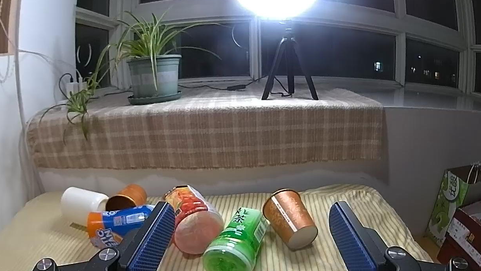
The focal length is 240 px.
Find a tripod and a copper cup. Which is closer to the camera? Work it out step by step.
Tripod: pixel (288, 45), depth ≈ 52.9 cm
Copper cup: pixel (284, 209), depth ≈ 35.9 cm
Depths: 35.9 < 52.9
Closer: copper cup
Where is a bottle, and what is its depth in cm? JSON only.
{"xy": [229, 259], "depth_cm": 26.4}
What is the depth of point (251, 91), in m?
0.670
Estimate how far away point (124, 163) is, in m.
0.490
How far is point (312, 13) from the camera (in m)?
1.131
